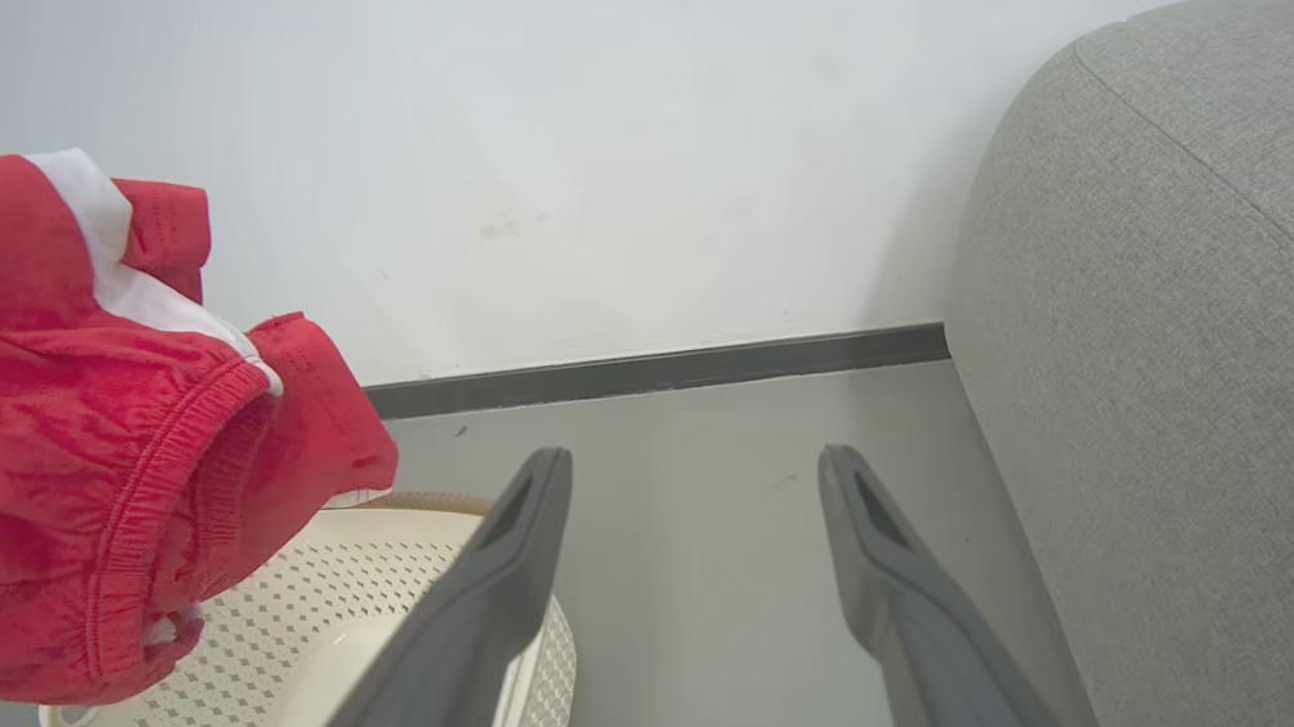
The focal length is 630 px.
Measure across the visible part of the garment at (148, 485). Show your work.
True span ≈ 19.4 cm
Opposite edges: (148, 183), (148, 685)
Span in the image = 685 − 183 = 502 px
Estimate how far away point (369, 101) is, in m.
0.48
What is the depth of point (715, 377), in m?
0.68
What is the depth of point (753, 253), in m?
0.57
